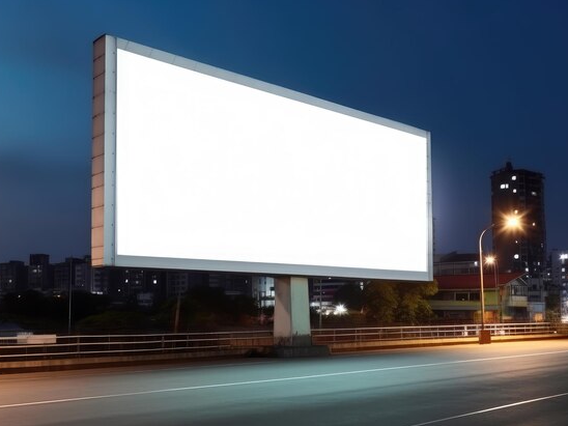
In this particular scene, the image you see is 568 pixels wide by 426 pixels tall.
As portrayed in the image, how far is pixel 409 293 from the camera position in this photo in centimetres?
6381

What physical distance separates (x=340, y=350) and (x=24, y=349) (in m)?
13.2

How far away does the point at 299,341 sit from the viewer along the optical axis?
95.0ft

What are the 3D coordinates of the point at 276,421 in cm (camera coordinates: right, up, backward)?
(-13, -338, -1203)

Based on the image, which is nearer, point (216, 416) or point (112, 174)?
point (216, 416)

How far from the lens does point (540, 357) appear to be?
28222mm

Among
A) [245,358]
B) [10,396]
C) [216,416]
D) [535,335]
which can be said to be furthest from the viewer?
[535,335]

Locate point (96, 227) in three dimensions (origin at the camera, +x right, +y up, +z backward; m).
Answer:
(-5.55, -0.43, -22.10)

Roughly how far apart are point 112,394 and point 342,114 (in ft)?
56.2

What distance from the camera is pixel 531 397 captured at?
49.6 ft

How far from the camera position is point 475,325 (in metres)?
46.5

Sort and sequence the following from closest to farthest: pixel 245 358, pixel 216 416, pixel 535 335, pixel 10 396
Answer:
pixel 216 416 < pixel 10 396 < pixel 245 358 < pixel 535 335

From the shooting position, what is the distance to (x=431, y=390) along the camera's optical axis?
54.5 feet

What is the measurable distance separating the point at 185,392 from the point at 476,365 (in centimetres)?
1139

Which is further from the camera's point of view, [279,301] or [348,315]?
[348,315]

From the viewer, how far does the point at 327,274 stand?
28856 mm

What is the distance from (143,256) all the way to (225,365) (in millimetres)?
5082

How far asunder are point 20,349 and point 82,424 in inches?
772

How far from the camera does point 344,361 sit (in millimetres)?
26615

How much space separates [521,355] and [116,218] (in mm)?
17359

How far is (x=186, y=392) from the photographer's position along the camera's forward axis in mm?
16466

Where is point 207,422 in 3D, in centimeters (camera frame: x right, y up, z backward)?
(-123, -338, -1199)

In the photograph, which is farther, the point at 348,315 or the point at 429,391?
the point at 348,315
